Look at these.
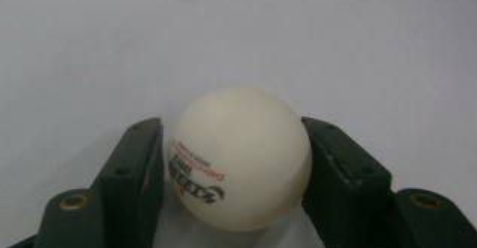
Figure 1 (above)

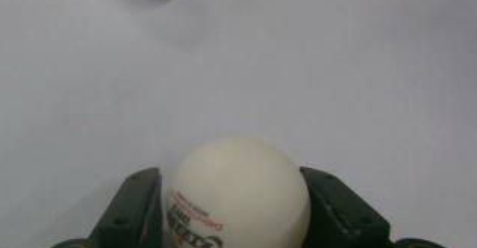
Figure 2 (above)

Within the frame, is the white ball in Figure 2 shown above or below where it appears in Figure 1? below
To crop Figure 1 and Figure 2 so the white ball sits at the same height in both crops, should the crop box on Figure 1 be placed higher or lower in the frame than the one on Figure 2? higher
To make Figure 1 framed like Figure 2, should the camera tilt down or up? up
